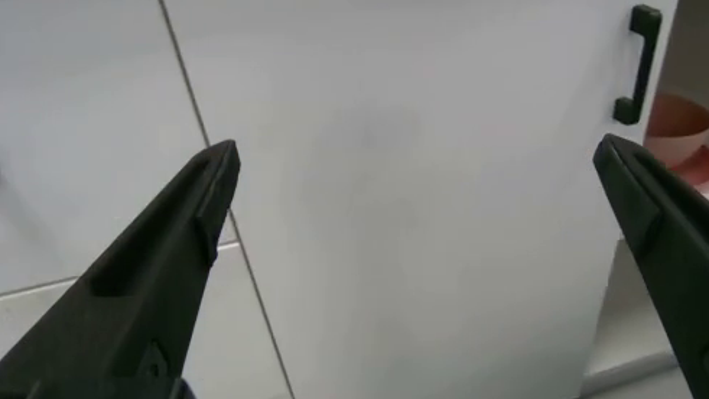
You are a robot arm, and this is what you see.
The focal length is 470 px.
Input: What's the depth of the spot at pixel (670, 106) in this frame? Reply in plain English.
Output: Looking through the camera, the spot at pixel (670, 106) is about 621 mm away.
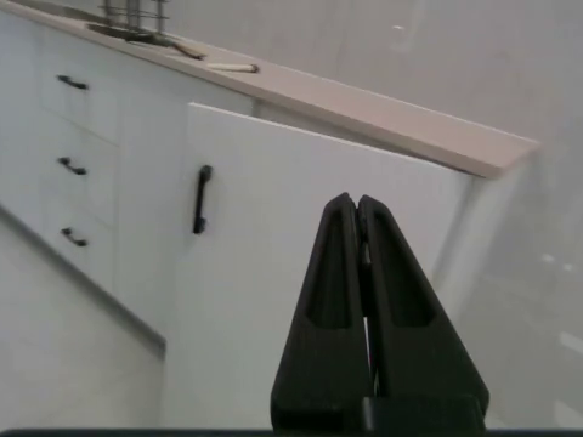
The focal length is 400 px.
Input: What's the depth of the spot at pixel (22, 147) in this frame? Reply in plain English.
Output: Looking through the camera, the spot at pixel (22, 147) is about 1488 mm away.
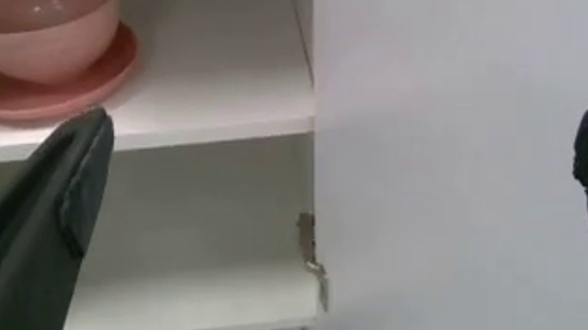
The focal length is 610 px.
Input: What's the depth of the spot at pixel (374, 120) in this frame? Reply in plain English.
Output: Looking through the camera, the spot at pixel (374, 120) is about 363 mm away.
